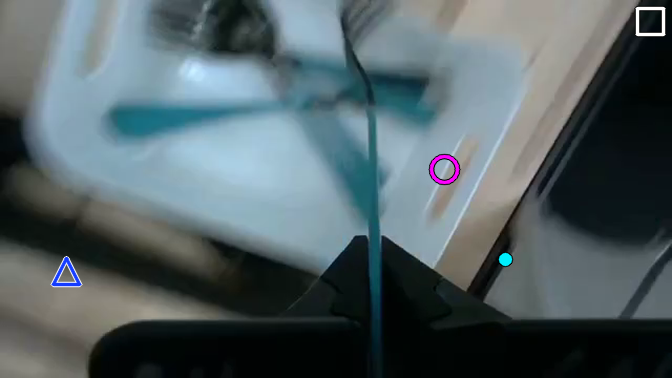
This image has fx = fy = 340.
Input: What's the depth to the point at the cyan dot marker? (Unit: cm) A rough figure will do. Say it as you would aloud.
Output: Thirty-one centimetres
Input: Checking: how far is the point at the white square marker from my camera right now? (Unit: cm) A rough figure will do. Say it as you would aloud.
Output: Twenty-eight centimetres
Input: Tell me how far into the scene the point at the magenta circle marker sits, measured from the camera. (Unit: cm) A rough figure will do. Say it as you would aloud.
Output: Twenty-seven centimetres
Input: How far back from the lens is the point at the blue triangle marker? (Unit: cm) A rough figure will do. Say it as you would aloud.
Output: Twenty-two centimetres
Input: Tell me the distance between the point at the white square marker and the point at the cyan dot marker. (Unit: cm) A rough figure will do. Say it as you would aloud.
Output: Twenty-three centimetres
